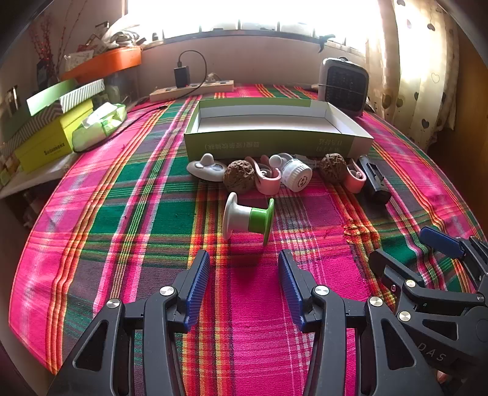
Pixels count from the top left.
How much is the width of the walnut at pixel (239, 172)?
2.6 cm
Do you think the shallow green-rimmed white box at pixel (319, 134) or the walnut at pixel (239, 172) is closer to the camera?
The walnut
